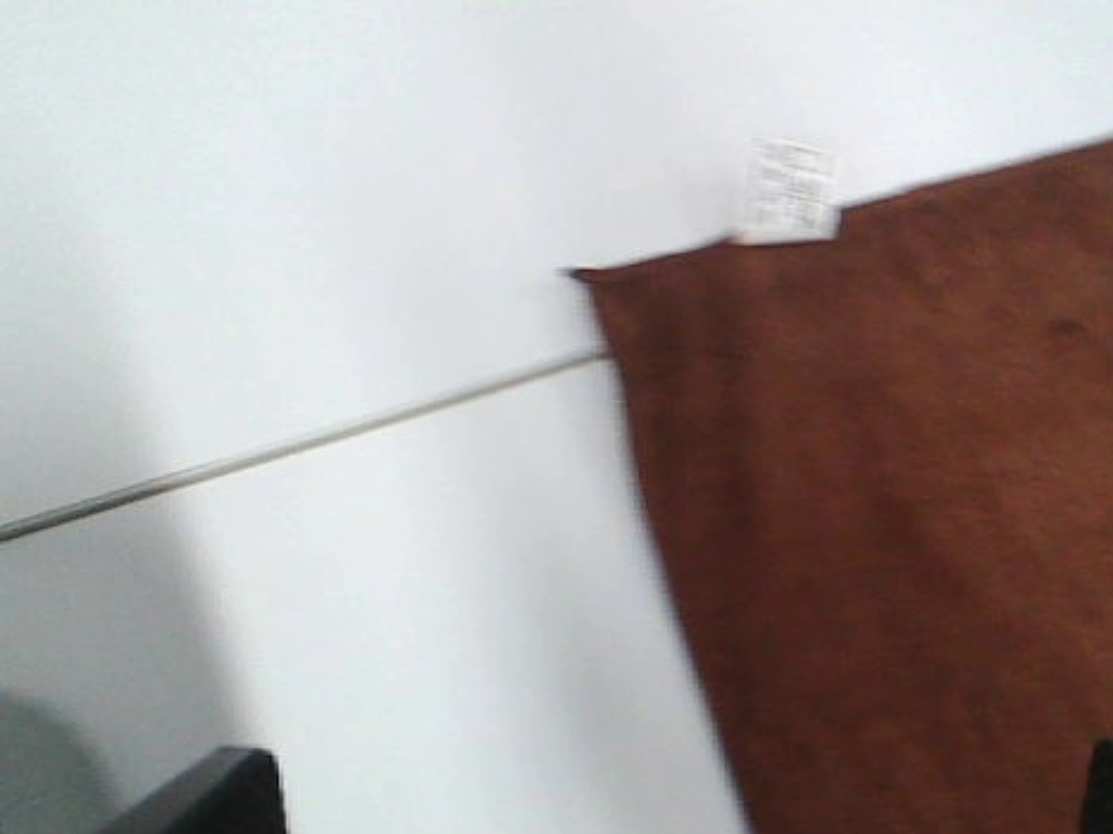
Could you estimate how far the tag near (x=790, y=191) is from the camera?
[a] 1180 mm
[b] 361 mm
[c] 653 mm

b

the tag near (x=790, y=191), width
[a] 28 mm
[b] 40 mm

a

